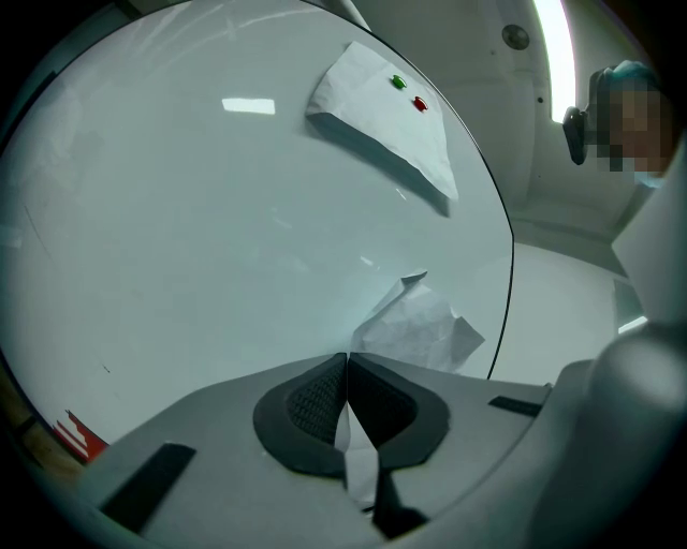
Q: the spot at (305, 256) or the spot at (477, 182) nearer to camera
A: the spot at (305, 256)
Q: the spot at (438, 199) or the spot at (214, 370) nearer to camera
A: the spot at (214, 370)
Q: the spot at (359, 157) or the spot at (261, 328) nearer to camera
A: the spot at (261, 328)
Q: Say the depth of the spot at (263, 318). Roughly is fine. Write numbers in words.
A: nine centimetres
